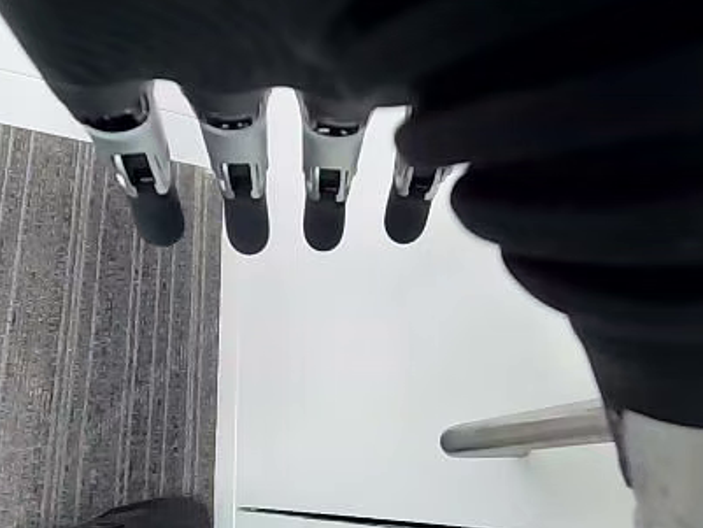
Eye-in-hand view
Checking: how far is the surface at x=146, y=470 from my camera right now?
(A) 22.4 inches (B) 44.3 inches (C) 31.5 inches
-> A
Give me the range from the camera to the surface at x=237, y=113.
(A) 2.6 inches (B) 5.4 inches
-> B
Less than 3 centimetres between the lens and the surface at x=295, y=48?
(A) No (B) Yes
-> A
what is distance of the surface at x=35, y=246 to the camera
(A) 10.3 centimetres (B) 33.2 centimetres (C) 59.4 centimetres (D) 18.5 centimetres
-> C
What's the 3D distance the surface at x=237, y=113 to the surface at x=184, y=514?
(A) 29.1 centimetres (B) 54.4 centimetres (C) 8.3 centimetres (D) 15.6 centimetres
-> B
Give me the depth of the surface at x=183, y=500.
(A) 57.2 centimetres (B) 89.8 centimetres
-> A
